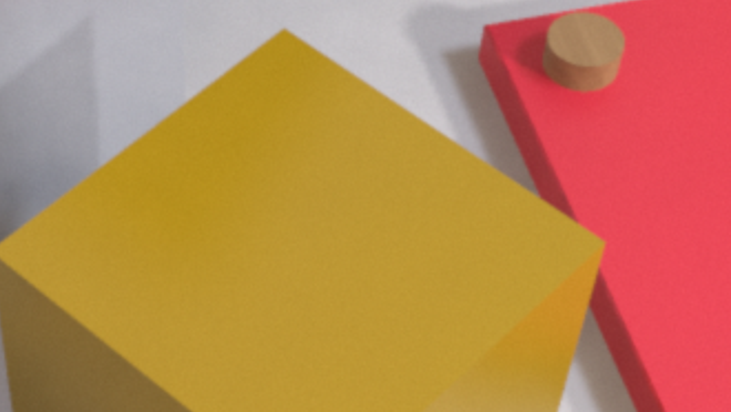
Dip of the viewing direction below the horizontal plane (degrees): 49
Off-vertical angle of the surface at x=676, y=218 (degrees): 90
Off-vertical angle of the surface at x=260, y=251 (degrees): 90
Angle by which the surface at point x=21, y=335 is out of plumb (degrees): 0
